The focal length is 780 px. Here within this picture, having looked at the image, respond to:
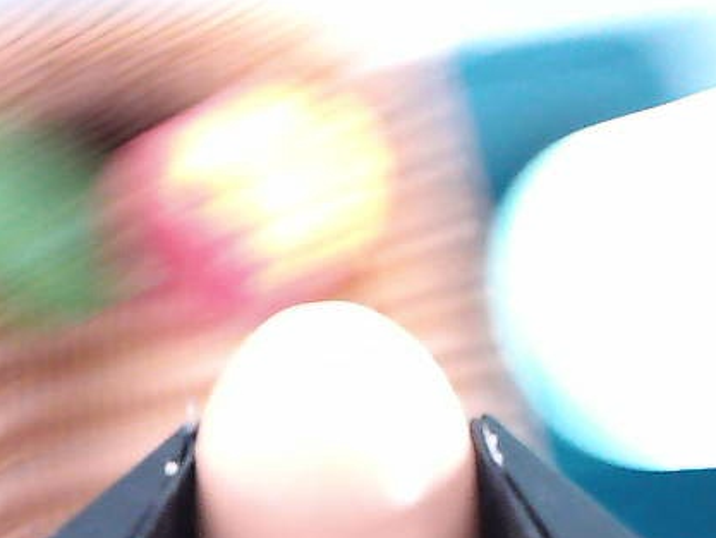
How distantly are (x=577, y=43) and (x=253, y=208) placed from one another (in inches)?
9.28

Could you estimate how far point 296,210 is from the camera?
261mm

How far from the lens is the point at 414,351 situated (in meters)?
0.113

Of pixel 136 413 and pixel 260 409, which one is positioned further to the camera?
pixel 136 413

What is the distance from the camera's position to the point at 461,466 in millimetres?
104

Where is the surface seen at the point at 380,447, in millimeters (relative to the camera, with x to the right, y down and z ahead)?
(3, 23, 99)

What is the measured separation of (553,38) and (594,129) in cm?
5.5

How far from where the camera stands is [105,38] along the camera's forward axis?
26.7cm

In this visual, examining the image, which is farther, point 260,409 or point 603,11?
point 603,11

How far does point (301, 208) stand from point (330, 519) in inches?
6.89

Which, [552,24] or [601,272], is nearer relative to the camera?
[601,272]

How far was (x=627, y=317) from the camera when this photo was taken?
32.9 cm

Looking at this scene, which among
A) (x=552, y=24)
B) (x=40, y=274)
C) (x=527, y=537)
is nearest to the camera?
(x=527, y=537)

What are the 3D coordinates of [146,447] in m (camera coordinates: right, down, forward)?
(-0.075, 0.064, 0.279)

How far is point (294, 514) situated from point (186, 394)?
199 mm

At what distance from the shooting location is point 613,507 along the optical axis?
0.339 metres

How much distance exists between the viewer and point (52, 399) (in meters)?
0.274

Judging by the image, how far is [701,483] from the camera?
354 millimetres

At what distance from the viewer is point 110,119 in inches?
10.72

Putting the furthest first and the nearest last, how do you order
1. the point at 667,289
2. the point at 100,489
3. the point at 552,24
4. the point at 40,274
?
the point at 552,24
the point at 667,289
the point at 100,489
the point at 40,274

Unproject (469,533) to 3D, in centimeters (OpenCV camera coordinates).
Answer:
(1.5, 3.5, 10.5)

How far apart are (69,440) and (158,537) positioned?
19.4cm

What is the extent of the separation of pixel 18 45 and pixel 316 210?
11.4 centimetres
